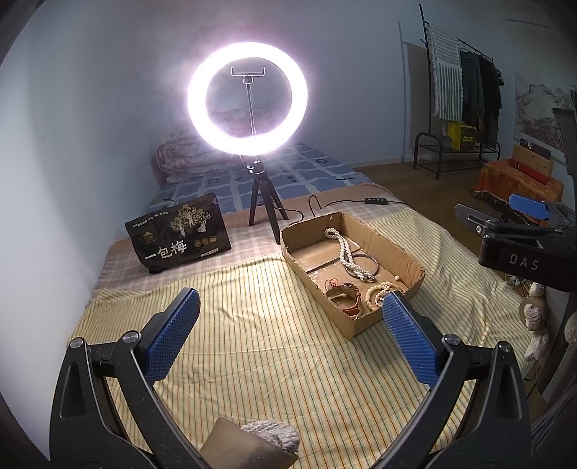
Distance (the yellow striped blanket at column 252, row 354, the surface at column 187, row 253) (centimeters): 30
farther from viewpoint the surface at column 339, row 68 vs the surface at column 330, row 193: surface at column 339, row 68
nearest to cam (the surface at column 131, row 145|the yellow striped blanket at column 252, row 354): yellow striped blanket at column 252, row 354
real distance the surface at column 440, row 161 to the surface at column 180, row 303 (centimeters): 210
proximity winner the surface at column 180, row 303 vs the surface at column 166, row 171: surface at column 180, row 303
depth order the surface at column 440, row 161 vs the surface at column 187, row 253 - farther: surface at column 440, row 161
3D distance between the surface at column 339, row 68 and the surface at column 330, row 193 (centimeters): 147
